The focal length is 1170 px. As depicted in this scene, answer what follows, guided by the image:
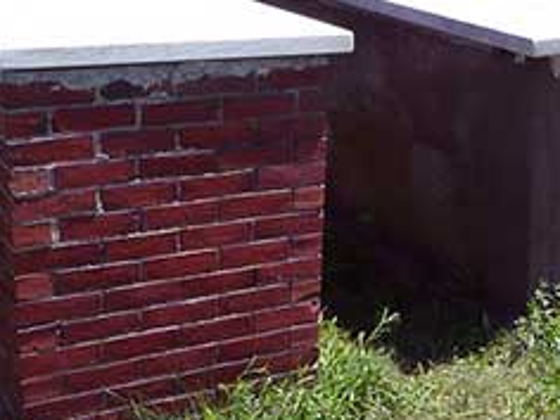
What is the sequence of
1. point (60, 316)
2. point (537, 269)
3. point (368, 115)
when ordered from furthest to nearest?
1. point (368, 115)
2. point (537, 269)
3. point (60, 316)

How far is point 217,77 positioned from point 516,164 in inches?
55.7

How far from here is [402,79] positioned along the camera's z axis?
5010mm

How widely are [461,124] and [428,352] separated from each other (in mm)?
936

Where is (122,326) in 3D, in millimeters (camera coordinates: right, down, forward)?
(-464, 344, 3566)

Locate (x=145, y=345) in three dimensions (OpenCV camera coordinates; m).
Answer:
(-0.40, 0.41, 3.62)

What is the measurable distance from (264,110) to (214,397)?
3.08 feet

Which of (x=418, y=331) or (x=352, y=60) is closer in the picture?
(x=418, y=331)

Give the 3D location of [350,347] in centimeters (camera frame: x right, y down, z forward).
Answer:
(25, 49, 422)

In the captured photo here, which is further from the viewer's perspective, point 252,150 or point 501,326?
point 501,326

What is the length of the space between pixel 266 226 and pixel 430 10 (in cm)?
132

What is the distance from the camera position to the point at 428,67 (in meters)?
4.82

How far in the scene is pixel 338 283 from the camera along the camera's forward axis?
4.99m

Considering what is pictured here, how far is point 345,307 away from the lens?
188 inches

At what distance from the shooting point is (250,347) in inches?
149

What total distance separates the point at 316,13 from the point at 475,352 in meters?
1.96

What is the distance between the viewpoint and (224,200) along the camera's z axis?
3.57 meters

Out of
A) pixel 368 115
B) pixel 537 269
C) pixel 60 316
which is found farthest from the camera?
pixel 368 115

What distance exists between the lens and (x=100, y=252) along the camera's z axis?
11.4 ft

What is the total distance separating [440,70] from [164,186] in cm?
168

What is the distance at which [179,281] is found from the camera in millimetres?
3601

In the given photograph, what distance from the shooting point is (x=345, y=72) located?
5432 mm
